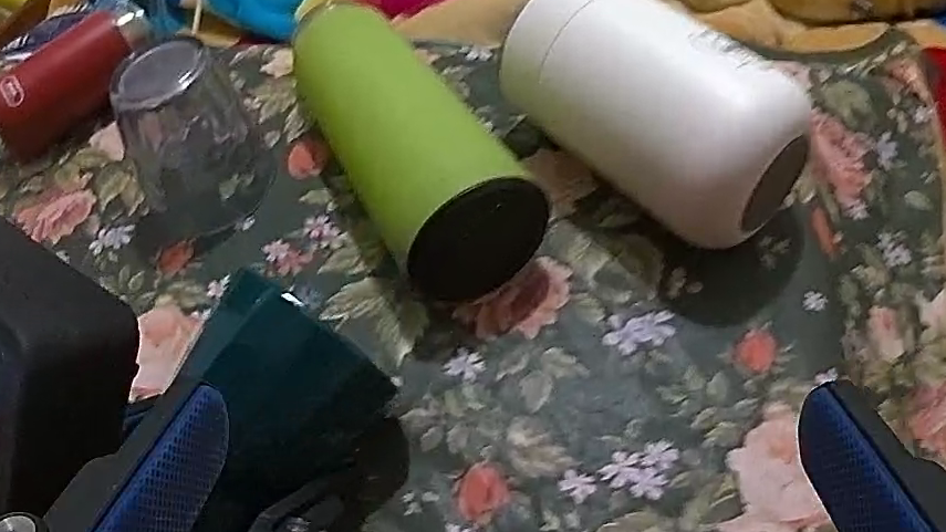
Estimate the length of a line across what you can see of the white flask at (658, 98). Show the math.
Real size ≈ 7.7 cm
Edge pixels: (605, 179), (706, 27)
Size in pixels = sqrt((706 - 605)^2 + (179 - 27)^2) = 182 px
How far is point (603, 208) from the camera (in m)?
0.314
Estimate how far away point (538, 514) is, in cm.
22.1
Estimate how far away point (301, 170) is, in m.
0.342
